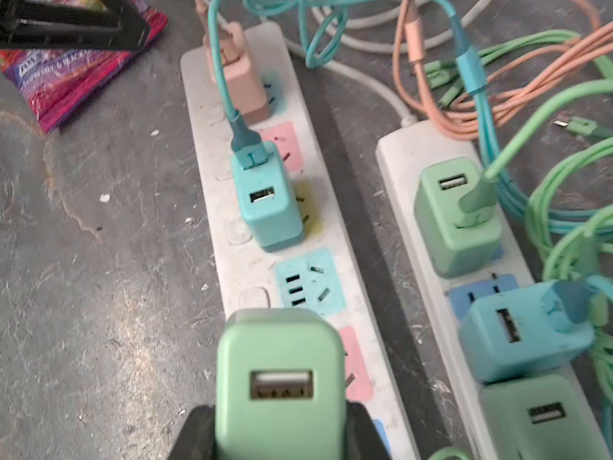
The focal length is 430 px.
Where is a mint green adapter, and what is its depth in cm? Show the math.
Pixel: (278, 389)
Endpoints: (216, 450), (343, 450)
Span in the image = 343 - 216 = 127 px
True span: about 2.4 cm
Distance from the camera = focal length * true span / span in the image = 430 * 2.4 / 127 = 8.1 cm
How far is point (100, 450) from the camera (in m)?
0.255
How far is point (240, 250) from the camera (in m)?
0.256
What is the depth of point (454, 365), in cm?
21.3
